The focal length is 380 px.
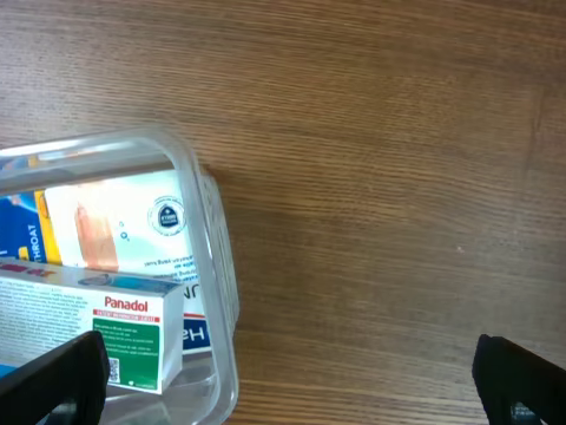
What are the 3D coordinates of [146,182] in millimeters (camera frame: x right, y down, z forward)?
(-73, -16, 209)

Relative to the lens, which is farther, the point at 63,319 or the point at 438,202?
the point at 438,202

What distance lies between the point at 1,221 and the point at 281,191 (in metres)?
0.164

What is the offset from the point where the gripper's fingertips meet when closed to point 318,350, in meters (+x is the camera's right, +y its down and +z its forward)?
(0.021, 0.060, 0.167)

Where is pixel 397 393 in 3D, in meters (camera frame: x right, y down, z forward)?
(0.080, 0.126, 0.262)

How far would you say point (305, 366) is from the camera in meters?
0.263

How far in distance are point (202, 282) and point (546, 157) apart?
23.7cm

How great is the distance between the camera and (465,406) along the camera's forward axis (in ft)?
0.858

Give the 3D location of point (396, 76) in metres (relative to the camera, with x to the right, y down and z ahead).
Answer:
(0.075, -0.089, 0.246)

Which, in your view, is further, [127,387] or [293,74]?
[293,74]

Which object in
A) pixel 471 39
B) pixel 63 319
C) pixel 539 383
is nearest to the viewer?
pixel 539 383

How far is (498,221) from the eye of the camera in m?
0.251

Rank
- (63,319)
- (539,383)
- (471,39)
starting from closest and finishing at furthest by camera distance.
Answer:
(539,383) < (63,319) < (471,39)

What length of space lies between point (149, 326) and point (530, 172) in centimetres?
25.1

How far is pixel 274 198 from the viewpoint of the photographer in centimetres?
25.5

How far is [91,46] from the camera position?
9.91 inches

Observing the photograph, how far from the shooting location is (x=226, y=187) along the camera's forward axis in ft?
0.838

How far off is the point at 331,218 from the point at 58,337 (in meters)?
0.166

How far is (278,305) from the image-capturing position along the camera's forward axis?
0.260m

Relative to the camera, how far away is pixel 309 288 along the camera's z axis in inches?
10.19

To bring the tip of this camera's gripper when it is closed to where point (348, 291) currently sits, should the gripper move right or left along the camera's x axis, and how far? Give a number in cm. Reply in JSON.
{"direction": "right", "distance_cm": 4.0}

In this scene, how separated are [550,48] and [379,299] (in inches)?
7.91

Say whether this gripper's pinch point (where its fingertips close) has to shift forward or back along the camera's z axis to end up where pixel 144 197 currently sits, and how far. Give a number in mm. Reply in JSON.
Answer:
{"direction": "forward", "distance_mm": 115}

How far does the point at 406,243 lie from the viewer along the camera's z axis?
0.834 ft

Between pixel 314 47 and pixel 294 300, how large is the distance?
167mm

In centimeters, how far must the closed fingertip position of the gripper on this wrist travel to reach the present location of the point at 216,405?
9.1
